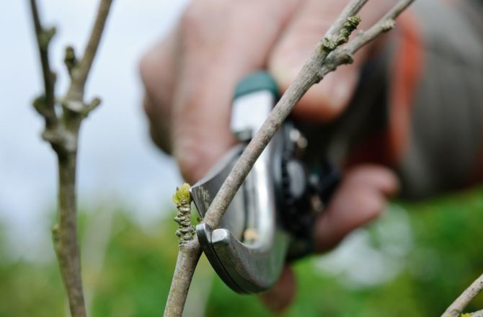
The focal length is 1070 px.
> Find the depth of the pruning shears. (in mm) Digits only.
353
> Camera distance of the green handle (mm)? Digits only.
409
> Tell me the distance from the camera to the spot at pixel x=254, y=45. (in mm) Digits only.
453
